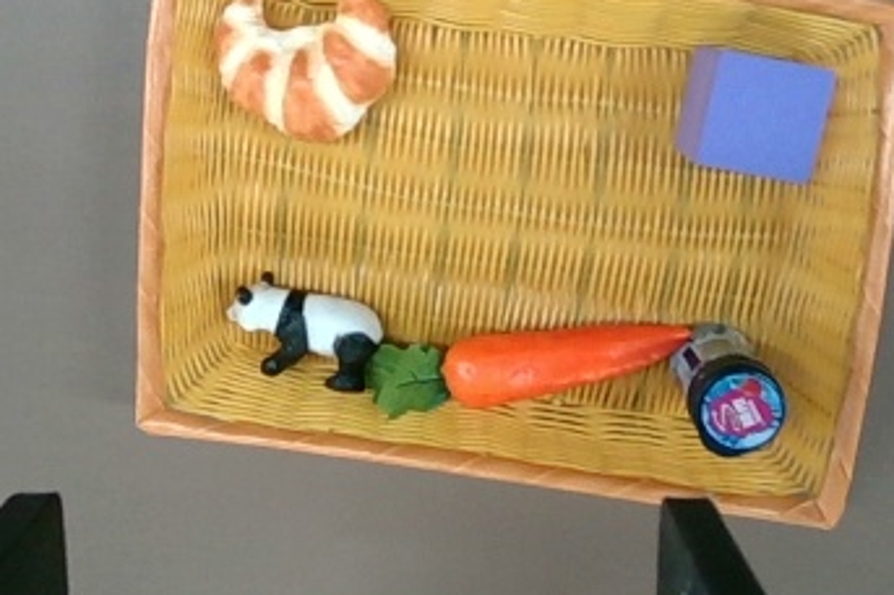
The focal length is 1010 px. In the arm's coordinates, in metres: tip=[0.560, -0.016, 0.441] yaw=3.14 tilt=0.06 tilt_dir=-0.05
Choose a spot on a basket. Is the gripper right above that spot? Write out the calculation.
Basket: pixel (512, 191)
Going straight down, the gripper lands at: (456, 217)
Error right in the image ≈ 0.033 m
Error up in the image ≈ 0.015 m
Image right, in the arm's axes = (cos(yaw), sin(yaw)) = (cos(3.14), sin(3.14)) = (-1.000, 0.002)
Image up, in the arm's axes = (-sin(yaw), cos(yaw)) = (-0.002, -1.000)
Move = error right × image right + error up × image up = 0.033 × (-1.000, 0.002) + 0.015 × (-0.002, -1.000) = (-0.033, -0.015) m
Target = tip + move = (0.560, -0.016) + (-0.033, -0.015) = (0.527, -0.031) m
Distance to move = √((-0.033)² + (-0.015)²) = 0.036 m
Lined up (within 0.02 m)? 0.036 ≥ 0.02, so no
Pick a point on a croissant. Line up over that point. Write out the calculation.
Croissant: pixel (308, 79)
Going straight down, the gripper lands at: (456, 217)
Error right in the image ≈ -0.077 m
Error up in the image ≈ 0.083 m
Image right, in the arm's axes = (cos(yaw), sin(yaw)) = (cos(3.14), sin(3.14)) = (-1.000, 0.002)
Image up, in the arm's axes = (-sin(yaw), cos(yaw)) = (-0.002, -1.000)
Move = error right × image right + error up × image up = -0.077 × (-1.000, 0.002) + 0.083 × (-0.002, -1.000) = (0.077, -0.083) m
Target = tip + move = (0.560, -0.016) + (0.077, -0.083) = (0.637, -0.099) m
Distance to move = √(0.077² + (-0.083)²) = 0.113 m
Lined up already (within 0.02 m)? 0.113 ≥ 0.02, so no
